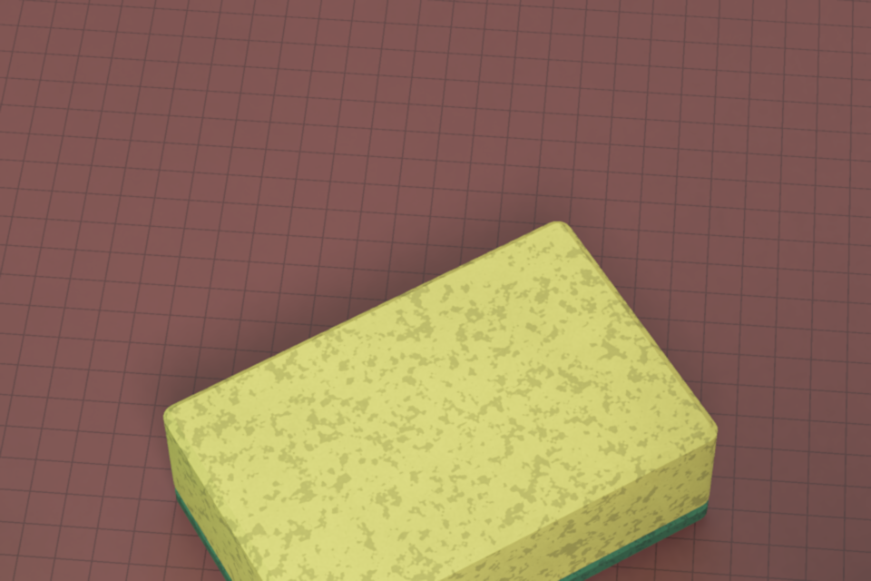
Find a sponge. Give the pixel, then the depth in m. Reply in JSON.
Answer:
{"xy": [452, 435], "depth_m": 0.714}

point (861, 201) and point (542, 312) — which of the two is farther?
point (861, 201)

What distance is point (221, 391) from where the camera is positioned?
2.365 feet

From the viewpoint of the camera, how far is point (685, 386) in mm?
722

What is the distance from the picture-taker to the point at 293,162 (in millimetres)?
808

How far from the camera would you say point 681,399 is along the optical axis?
0.718 metres

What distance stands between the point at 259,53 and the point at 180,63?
2.2 cm

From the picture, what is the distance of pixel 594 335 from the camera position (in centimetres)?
72.9

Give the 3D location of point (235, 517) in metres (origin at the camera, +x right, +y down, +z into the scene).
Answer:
(-0.046, 0.052, 0.702)

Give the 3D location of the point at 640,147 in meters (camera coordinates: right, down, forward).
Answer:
(0.054, -0.038, 0.810)

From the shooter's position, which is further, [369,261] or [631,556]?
[369,261]

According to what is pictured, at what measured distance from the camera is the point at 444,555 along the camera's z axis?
69.6 cm

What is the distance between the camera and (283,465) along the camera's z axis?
27.93 inches

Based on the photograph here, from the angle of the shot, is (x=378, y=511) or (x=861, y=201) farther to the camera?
(x=861, y=201)

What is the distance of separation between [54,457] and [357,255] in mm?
96

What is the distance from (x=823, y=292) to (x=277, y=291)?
140mm

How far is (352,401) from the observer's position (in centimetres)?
71.9

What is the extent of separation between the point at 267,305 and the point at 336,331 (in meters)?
0.056
